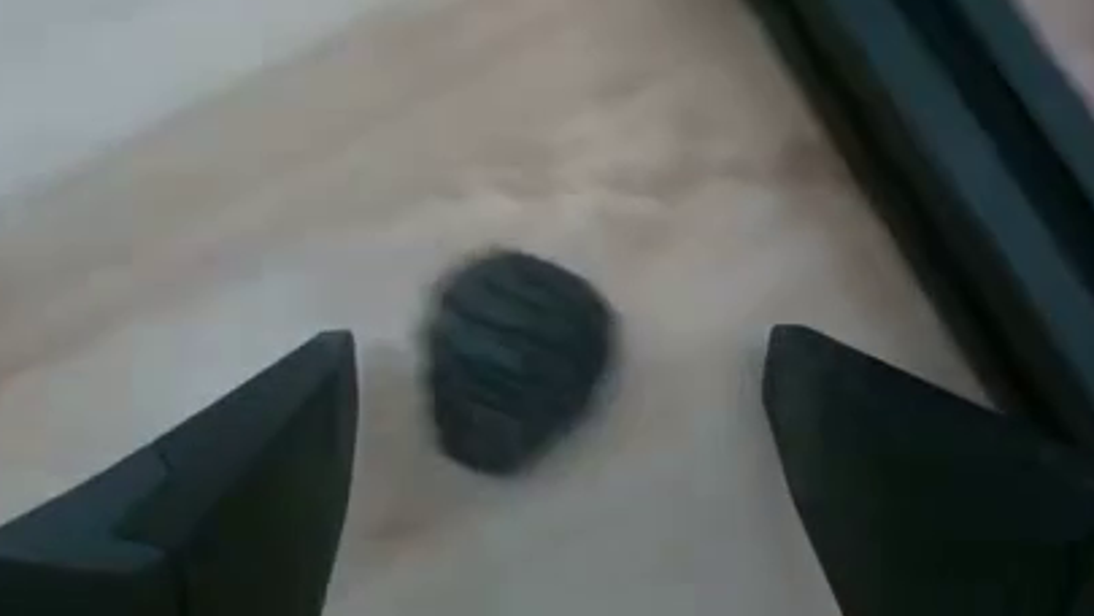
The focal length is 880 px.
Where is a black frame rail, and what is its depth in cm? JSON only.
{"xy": [1087, 312], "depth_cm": 9.5}
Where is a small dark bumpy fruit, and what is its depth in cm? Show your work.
Position in the image: (522, 325)
Edge pixels: (476, 469), (544, 264)
Size in the image = √((544 - 476)² + (469 - 264)²) = 216 px
Actual size ≈ 2.7 cm
Depth = focal length × actual size / size in the image = 880 × 2.7 / 216 = 11.0 cm
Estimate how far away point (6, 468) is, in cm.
11.5
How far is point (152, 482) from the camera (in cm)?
6.7
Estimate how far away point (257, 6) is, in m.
0.13
